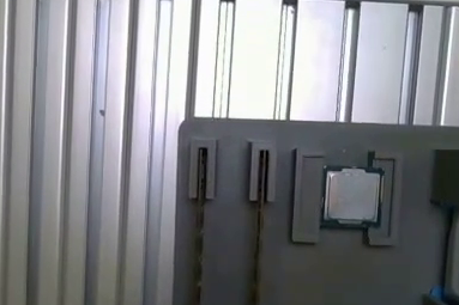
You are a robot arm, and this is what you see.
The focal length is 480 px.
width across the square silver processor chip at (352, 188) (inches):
1.3
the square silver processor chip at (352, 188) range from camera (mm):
283
